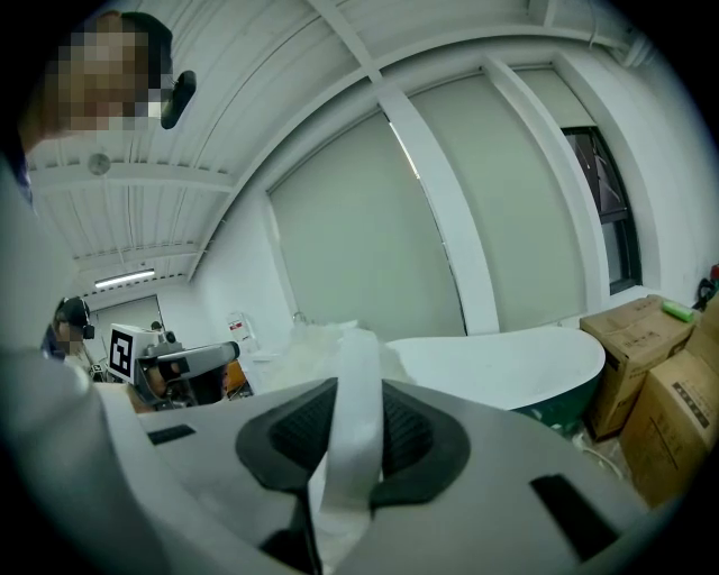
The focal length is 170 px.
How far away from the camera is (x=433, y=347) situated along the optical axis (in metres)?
1.03

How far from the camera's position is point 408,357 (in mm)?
1075

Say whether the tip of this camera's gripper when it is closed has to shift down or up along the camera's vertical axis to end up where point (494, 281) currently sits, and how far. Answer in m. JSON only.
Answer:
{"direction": "up", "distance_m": 0.145}

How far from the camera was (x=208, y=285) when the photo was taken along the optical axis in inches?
103.00

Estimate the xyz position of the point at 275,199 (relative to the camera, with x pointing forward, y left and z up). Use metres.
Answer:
(1.641, 0.949, 1.071)

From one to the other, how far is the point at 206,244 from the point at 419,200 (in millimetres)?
3195

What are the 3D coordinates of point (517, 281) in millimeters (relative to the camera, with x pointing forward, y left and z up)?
(909, -1067, 91)

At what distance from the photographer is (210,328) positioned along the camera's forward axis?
304.0 cm

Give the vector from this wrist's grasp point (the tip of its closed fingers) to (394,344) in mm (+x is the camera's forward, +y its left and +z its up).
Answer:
(1028, -245, -290)

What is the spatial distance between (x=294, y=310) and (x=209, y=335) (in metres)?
3.38

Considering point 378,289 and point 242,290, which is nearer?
point 378,289

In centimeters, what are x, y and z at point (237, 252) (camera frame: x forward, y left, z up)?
(191.8, 161.9, 56.2)

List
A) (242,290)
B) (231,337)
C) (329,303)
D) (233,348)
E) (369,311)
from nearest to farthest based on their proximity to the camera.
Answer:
(233,348) < (369,311) < (329,303) < (242,290) < (231,337)

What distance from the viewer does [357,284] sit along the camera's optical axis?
145.3cm

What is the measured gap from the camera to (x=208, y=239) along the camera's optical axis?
83.04 inches

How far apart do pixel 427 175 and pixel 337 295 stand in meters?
1.20

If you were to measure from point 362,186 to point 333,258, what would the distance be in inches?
26.18

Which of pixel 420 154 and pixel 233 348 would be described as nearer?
pixel 233 348

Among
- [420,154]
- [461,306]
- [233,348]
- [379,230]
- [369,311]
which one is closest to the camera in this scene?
[233,348]

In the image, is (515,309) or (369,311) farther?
(369,311)

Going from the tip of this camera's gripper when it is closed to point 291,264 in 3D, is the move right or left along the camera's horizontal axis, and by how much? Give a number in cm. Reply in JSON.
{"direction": "left", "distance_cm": 72.9}

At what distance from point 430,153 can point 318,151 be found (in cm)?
106.9

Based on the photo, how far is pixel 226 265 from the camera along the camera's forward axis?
83.62 inches

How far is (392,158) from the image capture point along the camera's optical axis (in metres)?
1.10

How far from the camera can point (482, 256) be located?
2.889 ft

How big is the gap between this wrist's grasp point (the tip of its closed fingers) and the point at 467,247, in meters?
1.09

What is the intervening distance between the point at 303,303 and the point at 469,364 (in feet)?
5.17
